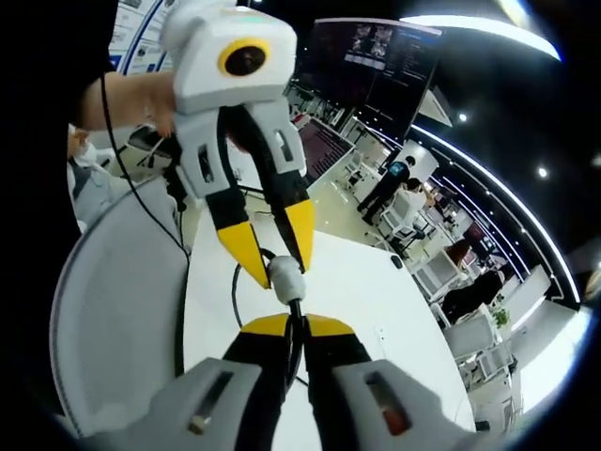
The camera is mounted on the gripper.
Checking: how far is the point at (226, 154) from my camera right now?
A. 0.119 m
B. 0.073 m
A.

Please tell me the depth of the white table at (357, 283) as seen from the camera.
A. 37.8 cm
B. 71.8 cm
B.

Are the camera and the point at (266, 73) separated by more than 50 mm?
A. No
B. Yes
B.

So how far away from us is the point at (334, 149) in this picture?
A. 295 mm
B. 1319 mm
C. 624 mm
C.

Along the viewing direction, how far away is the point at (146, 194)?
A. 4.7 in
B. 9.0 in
B.

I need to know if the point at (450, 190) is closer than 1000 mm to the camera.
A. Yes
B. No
B.

